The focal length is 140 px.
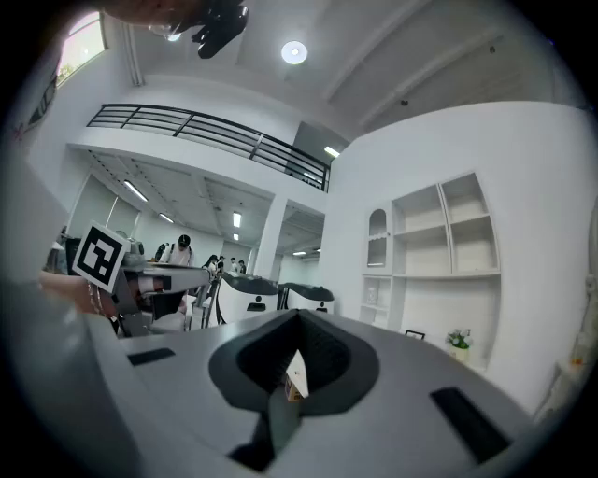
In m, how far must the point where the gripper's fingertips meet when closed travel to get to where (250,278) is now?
1.179

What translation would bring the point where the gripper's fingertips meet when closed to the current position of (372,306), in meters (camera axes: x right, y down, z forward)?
(0.576, 0.488, 0.899)

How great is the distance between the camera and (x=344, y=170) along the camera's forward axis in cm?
240.8

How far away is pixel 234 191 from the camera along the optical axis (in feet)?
9.206

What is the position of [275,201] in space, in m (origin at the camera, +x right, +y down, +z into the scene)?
(-0.425, -0.617, 2.198)

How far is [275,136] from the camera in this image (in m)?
2.773

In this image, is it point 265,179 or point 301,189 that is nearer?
point 265,179

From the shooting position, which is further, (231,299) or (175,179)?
(175,179)

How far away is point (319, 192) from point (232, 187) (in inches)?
70.02

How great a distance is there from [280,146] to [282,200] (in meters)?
1.477

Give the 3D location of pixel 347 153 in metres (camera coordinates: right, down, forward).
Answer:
(0.903, -1.713, 2.483)

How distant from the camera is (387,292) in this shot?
1.144 m

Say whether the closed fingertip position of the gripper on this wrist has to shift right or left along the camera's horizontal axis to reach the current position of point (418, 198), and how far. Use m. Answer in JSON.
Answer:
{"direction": "right", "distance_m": 0.973}

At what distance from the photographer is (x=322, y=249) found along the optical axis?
235.8 cm

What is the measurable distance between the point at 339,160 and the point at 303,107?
2.140 meters

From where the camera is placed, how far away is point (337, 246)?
6.604 feet

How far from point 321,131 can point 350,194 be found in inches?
113.70

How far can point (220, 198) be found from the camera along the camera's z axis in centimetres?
314.1

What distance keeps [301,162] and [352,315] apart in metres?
3.072

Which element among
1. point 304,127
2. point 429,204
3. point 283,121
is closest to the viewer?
point 429,204

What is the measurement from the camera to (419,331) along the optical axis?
2.542 feet

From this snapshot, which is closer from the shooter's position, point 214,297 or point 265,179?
point 214,297

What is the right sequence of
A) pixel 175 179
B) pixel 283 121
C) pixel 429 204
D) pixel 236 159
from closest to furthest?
pixel 429 204
pixel 236 159
pixel 175 179
pixel 283 121

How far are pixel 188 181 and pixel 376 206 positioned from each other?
3538 mm

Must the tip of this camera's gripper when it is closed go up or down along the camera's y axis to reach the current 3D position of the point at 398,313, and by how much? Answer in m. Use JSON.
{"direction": "down", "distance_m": 0.533}

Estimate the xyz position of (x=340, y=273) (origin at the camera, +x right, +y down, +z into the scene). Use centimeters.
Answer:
(51.3, 44.3, 179.9)

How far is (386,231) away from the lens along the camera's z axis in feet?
3.501
